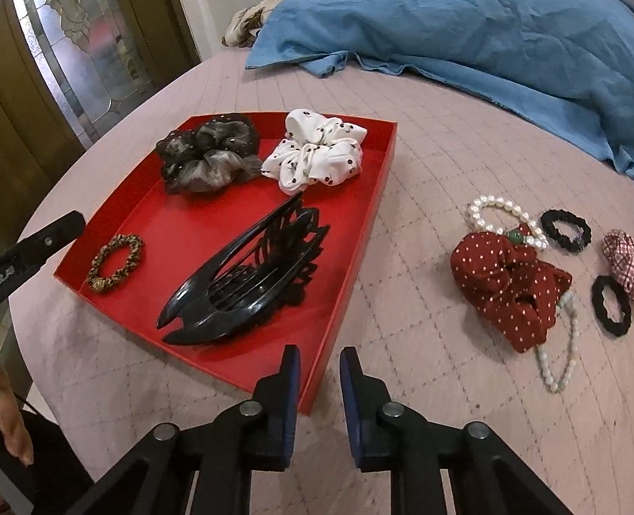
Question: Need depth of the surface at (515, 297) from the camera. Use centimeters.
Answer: 12.6 cm

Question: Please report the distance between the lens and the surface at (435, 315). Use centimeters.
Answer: 15.9 cm

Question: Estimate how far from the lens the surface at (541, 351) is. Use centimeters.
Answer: 13.1 cm

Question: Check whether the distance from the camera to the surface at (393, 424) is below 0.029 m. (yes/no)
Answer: No

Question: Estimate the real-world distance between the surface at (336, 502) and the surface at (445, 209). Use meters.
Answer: 0.214 m

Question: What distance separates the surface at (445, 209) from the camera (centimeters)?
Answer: 20.8 cm

